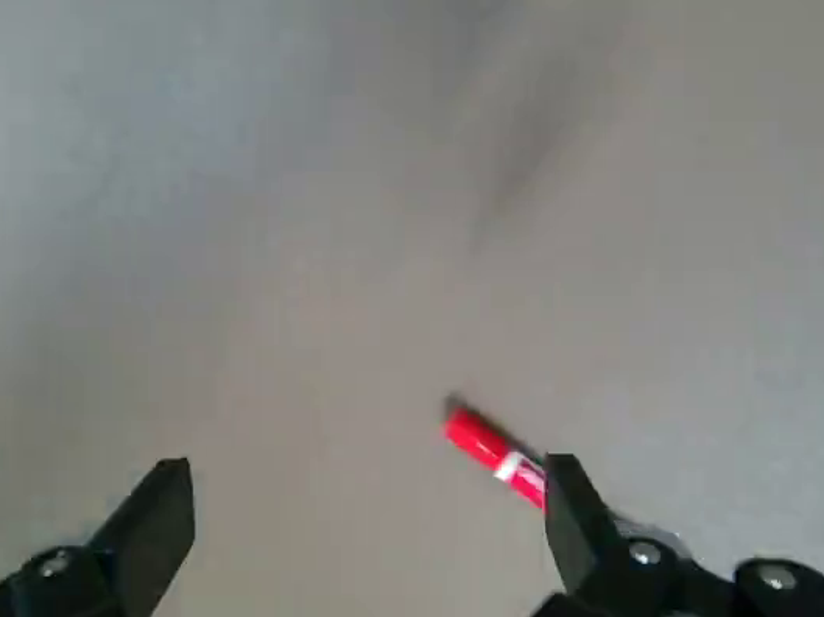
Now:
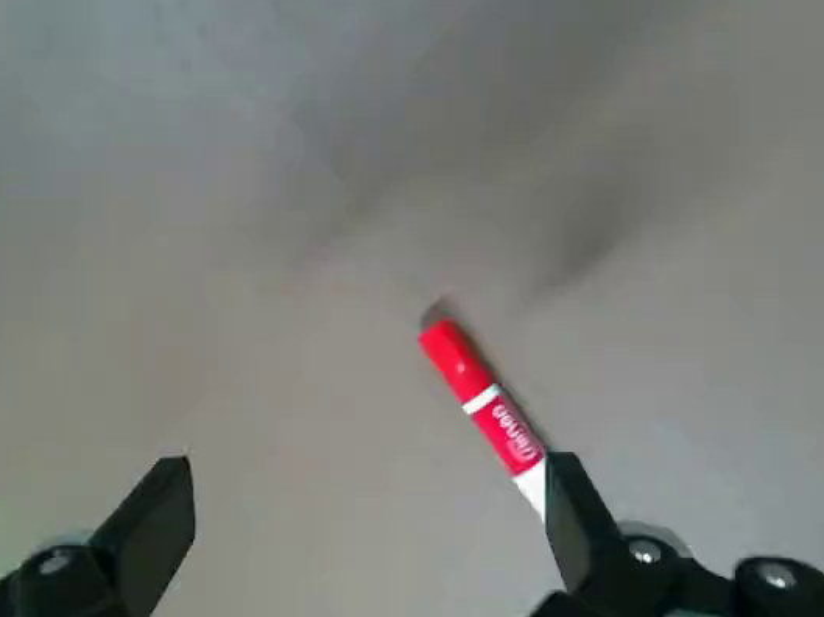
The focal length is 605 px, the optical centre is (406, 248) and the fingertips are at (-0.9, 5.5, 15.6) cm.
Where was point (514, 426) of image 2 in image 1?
[540, 481]
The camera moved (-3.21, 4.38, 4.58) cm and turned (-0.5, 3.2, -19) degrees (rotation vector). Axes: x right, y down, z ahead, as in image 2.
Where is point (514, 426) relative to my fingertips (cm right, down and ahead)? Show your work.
Same point in image 1: (540, 481)
Lens distortion: small
Corrected for the turn = (540, 481) rotated by (0.5, -3.2, 19) degrees = (424, 498)
Shift in x = 424 - 514 = -90 px
Pixels from centre = 424 - 406 = 18 px
Depth = (focal length * move right - pixels from centre * move ahead) / shift = (605 * (-3.21) - 18 * 4.58) / (-90) = (-1942.05 - 82.44) / (-90) = -2024.49 / (-90) = 22.5 cm
Right of the camera = (x - centre x) * depth / focal length = (514 - 406) * 22.5 / 605 = 4.0 cm
Down from the camera = (y - centre y) * depth / focal length = (426 - 248) * 22.5 / 605 = 6.6 cm
Offset = (right, down, depth) - fingertips = (4.0, 6.6, 22.5) - (-0.9, 5.5, 15.6) = (4.9, 1.1, 6.9) cm
Would the fingertips close on that exact spot? no
